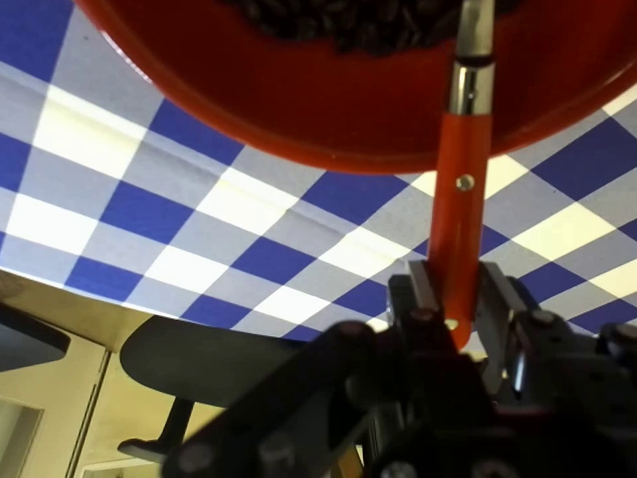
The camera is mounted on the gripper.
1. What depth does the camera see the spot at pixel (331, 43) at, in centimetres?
16.6 cm.
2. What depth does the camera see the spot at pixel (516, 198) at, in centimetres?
25.6 cm.
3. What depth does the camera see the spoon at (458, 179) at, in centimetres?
14.3 cm.
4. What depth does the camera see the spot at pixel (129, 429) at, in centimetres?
227.8 cm.
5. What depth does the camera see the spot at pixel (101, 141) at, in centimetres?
24.1 cm.
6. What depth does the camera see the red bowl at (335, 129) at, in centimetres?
16.4 cm.
